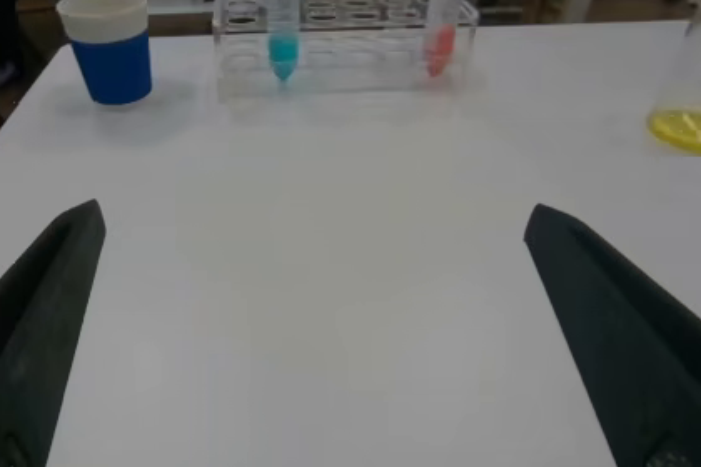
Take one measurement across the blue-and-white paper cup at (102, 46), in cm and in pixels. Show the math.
Physical size ≈ 6.3 cm
Endpoints: (73, 49), (146, 44)
Size in the image = √((146 - 73)² + (49 - 44)²) = 73 px
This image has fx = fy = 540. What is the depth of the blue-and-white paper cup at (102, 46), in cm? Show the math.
Depth = focal length · physical size / size in the image = 540 · 6.3 / 73 = 46.6 cm
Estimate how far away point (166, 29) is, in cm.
204.6
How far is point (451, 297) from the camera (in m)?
0.32
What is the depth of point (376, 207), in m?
0.39
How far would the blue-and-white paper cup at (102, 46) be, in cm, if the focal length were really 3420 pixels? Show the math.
Depth = focal length · physical size / size in the image = 3420 · 6.3 / 73 = 295.2 cm
